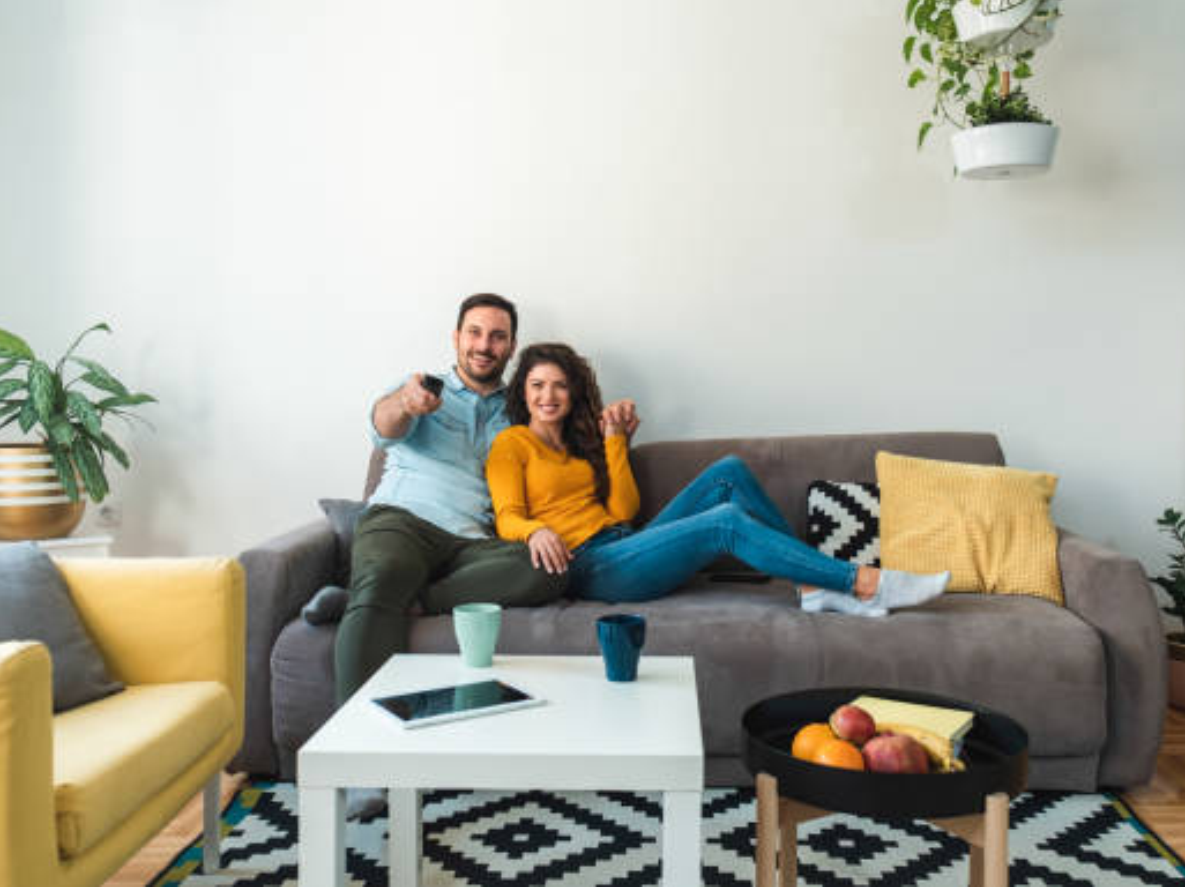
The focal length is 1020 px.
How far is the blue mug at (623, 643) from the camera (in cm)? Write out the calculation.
Endpoints: (620, 613), (620, 683)
Physical span: about 11.6 cm
Apparent span = 683 - 613 = 70 px
Depth = focal length * physical span / apparent span = 1020 * 11.6 / 70 = 169.0 cm
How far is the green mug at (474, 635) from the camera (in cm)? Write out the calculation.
Endpoints: (477, 603), (477, 668)
Physical span: about 11.3 cm
Apparent span = 668 - 603 = 65 px
Depth = focal length * physical span / apparent span = 1020 * 11.3 / 65 = 177.3 cm
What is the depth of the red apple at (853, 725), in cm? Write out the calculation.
Endpoints: (836, 708), (869, 741)
Physical span: about 6.4 cm
Apparent span = sqrt((869 - 836)^2 + (741 - 708)^2) = 47 px
Depth = focal length * physical span / apparent span = 1020 * 6.4 / 47 = 138.9 cm
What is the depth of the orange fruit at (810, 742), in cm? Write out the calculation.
Endpoints: (827, 723), (794, 757)
Physical span: about 6.6 cm
Apparent span = sqrt((827 - 794)^2 + (757 - 723)^2) = 47 px
Depth = focal length * physical span / apparent span = 1020 * 6.6 / 47 = 143.2 cm
